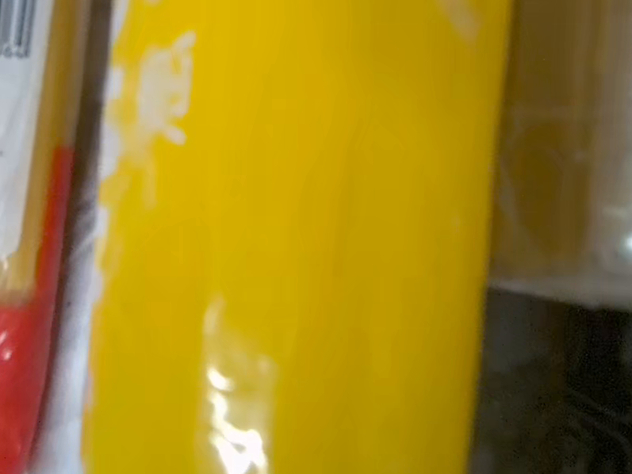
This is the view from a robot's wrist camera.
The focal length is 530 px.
1. distance from the surface at (9, 131) to the surface at (59, 181), in centimeters? Number only.
1.4
2. Quick one: depth of the surface at (483, 414), in centimeters? Number only.
11.3
3. depth from camera for the surface at (59, 181)
Measure in centimeters. Number only.
10.8
4. need distance the surface at (483, 414) to the surface at (43, 219)
Measure in centimeters. Number only.
9.6
5. what is distance of the surface at (38, 112) to the camera
Measure in centimeters. Number only.
10.0
6. Taking 5.5 cm as the threshold, is the surface at (63, 375) beyond it from the camera? Return a boolean.
True
7. Along the viewing direction, how far away is the surface at (9, 131), in centimeters? Number only.
9.8
8. Depth of the surface at (43, 219) from the viewer, in centimeters? Number only.
10.7
